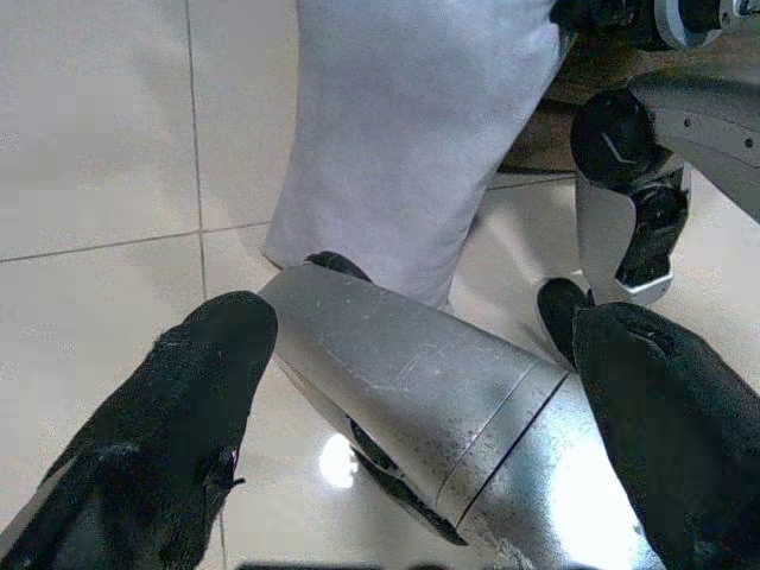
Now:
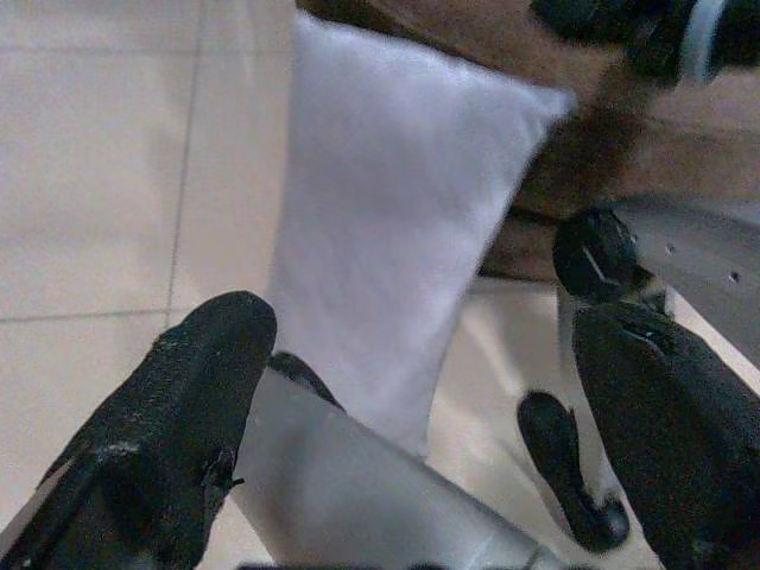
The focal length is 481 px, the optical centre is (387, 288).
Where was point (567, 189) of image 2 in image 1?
[585, 73]
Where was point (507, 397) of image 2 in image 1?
[527, 284]
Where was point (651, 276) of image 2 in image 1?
[668, 152]
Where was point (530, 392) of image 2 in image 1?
[549, 279]
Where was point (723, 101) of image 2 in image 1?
out of view
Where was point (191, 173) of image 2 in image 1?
[199, 91]
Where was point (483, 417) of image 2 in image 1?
[506, 306]
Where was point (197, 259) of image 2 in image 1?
[218, 178]
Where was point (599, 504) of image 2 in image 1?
hidden
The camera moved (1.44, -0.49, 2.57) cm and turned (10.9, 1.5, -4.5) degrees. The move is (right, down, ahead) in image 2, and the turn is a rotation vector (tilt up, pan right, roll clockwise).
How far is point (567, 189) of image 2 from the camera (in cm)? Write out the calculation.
In image 1: (585, 73)
Lens distortion: small
Corrected for the turn = (585, 73) rotated by (-10.9, -1.5, 4.5) degrees = (571, 191)
Disparity in x = 571 − 567 = 4 px, too small to triangulate
Estimated depth ≈ 49.7 cm
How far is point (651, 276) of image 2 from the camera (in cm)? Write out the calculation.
In image 1: (668, 152)
Lens distortion: small
Corrected for the turn = (668, 152) rotated by (-10.9, -1.5, 4.5) degrees = (649, 269)
Disparity in y = 269 − 276 = -7 px, too small to triangulate
Estimated depth ≈ 37.9 cm
